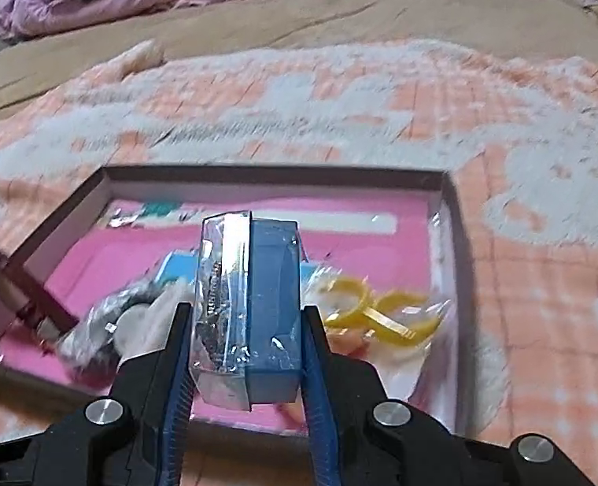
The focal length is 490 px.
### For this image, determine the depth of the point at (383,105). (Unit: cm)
56.1

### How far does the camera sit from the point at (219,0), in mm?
1377

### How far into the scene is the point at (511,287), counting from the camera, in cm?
29.3

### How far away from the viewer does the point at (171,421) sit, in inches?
3.0

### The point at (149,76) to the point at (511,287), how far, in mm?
685

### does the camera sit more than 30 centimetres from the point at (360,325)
no

